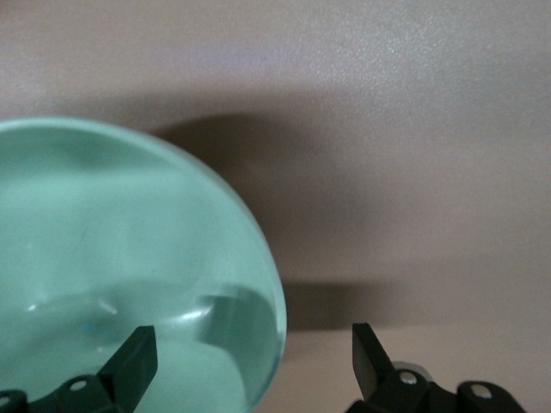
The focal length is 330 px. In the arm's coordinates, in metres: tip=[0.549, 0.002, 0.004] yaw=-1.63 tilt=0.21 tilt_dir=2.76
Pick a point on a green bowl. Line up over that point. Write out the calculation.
Green bowl: at (125, 236)
Where the gripper would land: (255, 329)
Gap right in the picture ≈ -0.062 m
Gap up in the picture ≈ 0.046 m
Picture right, in the arm's axes = (cos(yaw), sin(yaw)) = (cos(-1.63), sin(-1.63)) = (-0.059, -0.998)
Picture up, in the arm's axes = (-sin(yaw), cos(yaw)) = (0.998, -0.059)
Move = gap right · picture right + gap up · picture up = -0.062 · (-0.059, -0.998) + 0.046 · (0.998, -0.059) = (0.050, 0.059) m
New position = tip + move = (0.549, 0.002) + (0.050, 0.059) = (0.599, 0.061) m
Distance to move = √(0.050² + 0.059²) = 0.077 m
Lined up to begin with (within 0.02 m)? 0.077 ≥ 0.02, so no
